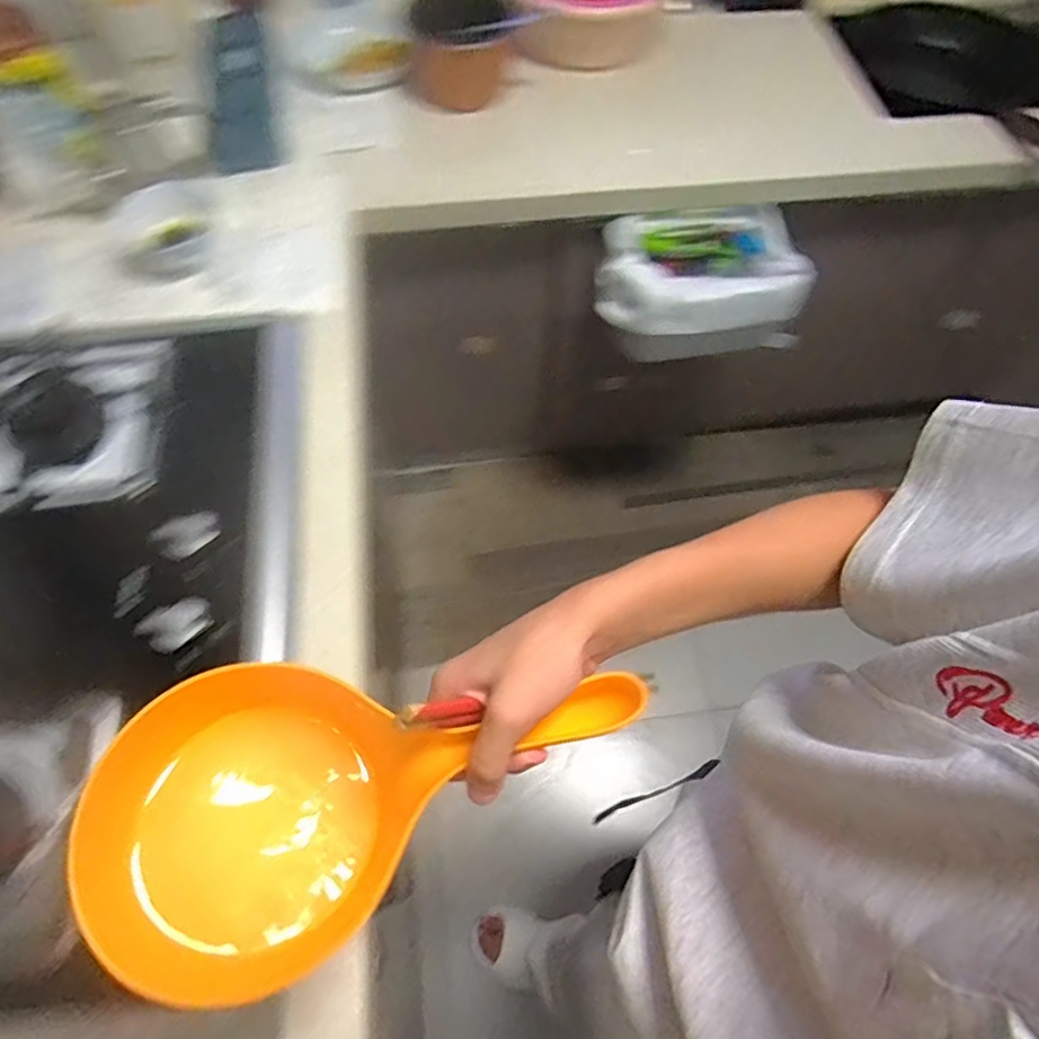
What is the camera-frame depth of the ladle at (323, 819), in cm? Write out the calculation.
Opposite edges: (182, 1010), (620, 670)
Actual size across the line of sight ≈ 31.7 cm
Size in the image = √((620 − 182)² + (1010 − 670)²) = 554 px
Focal length ≈ 650 px
Distance = focal length × actual size ÷ size in the image = 650 × 31.7 ÷ 554 = 37.2 cm
